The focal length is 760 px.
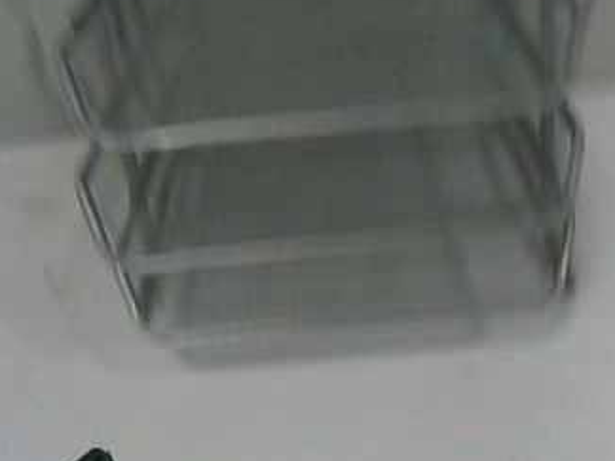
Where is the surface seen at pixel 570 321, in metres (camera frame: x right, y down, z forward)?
(0.180, 0.063, 0.509)

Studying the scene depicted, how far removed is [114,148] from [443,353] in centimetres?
24.5

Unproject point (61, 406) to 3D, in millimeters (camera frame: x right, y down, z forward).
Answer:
(-158, 114, 484)

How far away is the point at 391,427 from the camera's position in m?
0.44

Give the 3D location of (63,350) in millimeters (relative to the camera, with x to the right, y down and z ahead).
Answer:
(-171, 85, 532)

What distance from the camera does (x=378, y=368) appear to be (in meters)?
0.49

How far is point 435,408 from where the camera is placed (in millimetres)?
452

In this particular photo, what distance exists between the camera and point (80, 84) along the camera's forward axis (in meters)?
0.42

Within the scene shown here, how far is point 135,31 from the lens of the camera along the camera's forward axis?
571 mm

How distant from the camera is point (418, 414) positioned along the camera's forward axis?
0.45 m

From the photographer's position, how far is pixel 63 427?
467 mm

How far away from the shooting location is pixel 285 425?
45.0cm

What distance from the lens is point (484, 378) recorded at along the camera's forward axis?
47.1 cm
